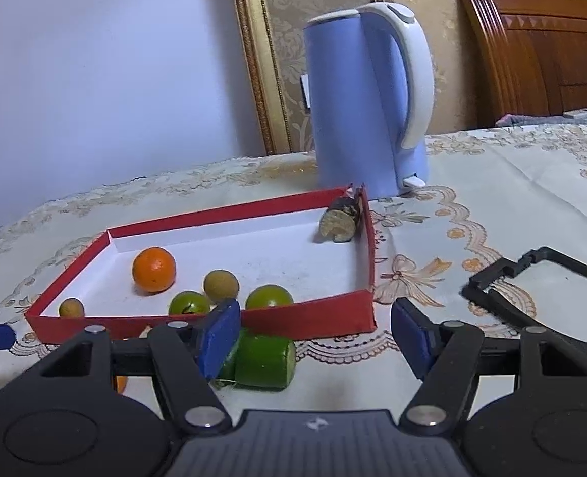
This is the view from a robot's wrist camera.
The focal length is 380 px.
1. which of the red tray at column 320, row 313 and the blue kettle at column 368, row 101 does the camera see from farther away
blue kettle
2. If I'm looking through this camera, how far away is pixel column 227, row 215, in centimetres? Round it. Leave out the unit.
41
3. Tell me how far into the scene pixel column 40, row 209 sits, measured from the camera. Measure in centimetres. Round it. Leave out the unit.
79
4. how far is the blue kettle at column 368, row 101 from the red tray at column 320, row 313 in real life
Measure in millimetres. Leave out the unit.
266
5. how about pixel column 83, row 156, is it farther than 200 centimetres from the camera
no
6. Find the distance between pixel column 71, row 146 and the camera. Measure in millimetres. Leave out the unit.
1096
